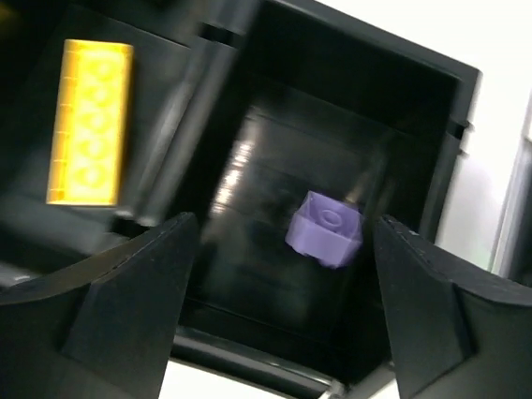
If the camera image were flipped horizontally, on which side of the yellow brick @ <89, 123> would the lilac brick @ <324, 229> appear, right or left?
Left
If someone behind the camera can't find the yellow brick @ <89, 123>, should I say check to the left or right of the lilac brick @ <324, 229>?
Left
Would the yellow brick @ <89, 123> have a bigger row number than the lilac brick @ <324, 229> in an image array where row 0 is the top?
No
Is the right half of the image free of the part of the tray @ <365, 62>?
No
